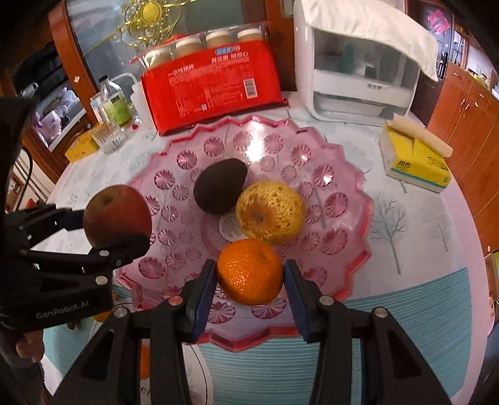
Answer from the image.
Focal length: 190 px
Input: How wide does the orange at (249, 271) measure? A rough figure will do.
Output: 4 centimeters.
Input: What's the depth to the apple at (116, 214)? A rough figure will do.
Output: 12 centimeters.
Input: Report the depth value at the orange at (249, 271). A rough figure will do.
Output: 10 centimeters.
